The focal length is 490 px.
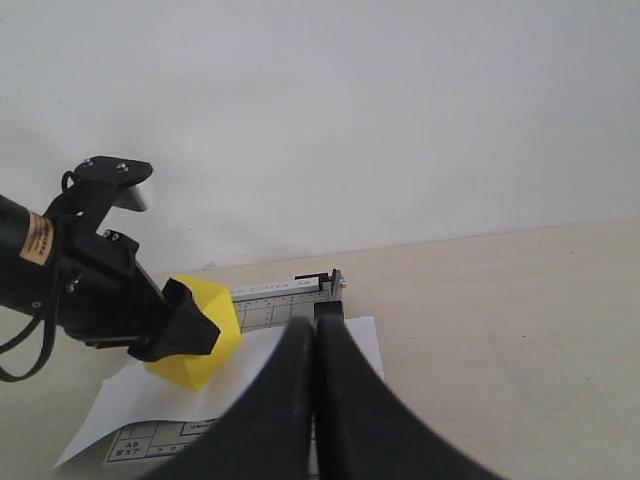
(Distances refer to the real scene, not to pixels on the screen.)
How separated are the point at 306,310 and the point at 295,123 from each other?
24.3cm

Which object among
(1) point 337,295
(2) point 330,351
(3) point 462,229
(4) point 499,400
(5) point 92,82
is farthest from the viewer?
(3) point 462,229

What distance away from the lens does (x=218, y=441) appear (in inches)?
2.67

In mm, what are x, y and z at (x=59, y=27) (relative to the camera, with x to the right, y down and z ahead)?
(-305, -221, 596)

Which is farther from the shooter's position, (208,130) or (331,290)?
(208,130)

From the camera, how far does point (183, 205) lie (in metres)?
0.689

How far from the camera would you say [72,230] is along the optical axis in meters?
0.317

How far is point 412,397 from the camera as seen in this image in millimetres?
437

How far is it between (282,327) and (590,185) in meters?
0.442

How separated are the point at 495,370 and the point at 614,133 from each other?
0.354 m

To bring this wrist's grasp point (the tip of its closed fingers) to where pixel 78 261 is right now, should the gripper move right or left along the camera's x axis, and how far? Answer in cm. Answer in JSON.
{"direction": "left", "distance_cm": 15.0}

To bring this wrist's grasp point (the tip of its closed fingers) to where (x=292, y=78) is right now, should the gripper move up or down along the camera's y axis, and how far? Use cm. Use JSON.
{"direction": "up", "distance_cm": 19.8}

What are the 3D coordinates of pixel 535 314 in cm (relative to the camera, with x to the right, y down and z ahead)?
(22.7, 10.5, 51.3)

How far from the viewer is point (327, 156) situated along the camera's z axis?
646mm

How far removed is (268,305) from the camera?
1.775 ft

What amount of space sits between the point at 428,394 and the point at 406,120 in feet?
1.085

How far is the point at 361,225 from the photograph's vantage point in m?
0.687

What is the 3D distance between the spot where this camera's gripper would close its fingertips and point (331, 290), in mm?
430

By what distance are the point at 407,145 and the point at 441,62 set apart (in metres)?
0.107

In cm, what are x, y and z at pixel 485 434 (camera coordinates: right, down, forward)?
(13.4, 17.4, 39.1)

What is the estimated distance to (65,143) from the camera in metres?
0.660

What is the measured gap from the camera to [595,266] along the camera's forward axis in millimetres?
573

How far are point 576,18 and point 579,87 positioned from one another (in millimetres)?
79

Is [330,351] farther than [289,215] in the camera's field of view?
No

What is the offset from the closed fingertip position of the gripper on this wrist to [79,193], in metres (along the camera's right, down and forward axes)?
(-0.161, -0.047, 0.219)

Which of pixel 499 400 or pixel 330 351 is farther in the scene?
pixel 499 400

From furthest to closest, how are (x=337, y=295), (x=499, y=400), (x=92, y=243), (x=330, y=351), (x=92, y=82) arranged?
(x=92, y=82), (x=337, y=295), (x=499, y=400), (x=92, y=243), (x=330, y=351)
